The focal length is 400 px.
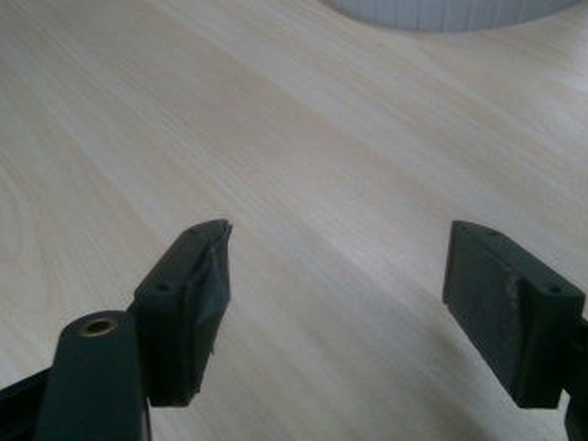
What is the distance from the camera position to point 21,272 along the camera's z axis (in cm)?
15.7

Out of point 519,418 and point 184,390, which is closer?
point 184,390

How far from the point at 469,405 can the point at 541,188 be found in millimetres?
76

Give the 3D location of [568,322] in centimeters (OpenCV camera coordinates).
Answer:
(4.7, 1.7, 6.7)

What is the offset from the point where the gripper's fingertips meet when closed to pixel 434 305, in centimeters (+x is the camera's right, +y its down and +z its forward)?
(3.3, 2.0, 1.1)

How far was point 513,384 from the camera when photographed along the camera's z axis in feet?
0.241

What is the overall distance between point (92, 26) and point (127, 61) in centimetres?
4.4

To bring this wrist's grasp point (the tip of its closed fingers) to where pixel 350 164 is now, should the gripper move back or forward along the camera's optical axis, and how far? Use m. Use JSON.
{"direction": "forward", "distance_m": 0.041}

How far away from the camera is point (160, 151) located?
17.4 centimetres

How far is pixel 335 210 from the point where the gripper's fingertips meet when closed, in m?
0.035

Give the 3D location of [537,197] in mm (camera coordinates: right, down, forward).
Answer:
(83, -8, 133)

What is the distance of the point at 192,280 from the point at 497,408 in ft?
0.301

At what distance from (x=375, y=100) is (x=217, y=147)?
0.069 meters

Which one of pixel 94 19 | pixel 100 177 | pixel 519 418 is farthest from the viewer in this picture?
pixel 94 19

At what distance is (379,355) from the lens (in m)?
0.120

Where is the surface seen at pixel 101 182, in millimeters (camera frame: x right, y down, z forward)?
(-82, -16, 171)

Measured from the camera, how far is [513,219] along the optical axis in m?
0.131

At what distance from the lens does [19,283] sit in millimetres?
155

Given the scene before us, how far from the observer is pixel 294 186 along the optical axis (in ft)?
0.502

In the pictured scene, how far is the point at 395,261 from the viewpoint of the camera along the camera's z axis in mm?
132

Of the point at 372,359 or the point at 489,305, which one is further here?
the point at 372,359

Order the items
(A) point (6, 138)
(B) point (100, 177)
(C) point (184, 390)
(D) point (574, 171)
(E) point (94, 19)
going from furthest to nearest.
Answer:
(E) point (94, 19)
(A) point (6, 138)
(B) point (100, 177)
(D) point (574, 171)
(C) point (184, 390)

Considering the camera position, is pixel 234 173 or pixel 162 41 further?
pixel 162 41

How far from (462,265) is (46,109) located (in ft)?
0.677

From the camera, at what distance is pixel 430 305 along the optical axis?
124mm

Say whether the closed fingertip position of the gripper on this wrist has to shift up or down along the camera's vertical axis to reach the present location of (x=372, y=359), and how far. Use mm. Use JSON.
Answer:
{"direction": "down", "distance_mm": 35}

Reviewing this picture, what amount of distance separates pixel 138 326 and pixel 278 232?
0.272ft
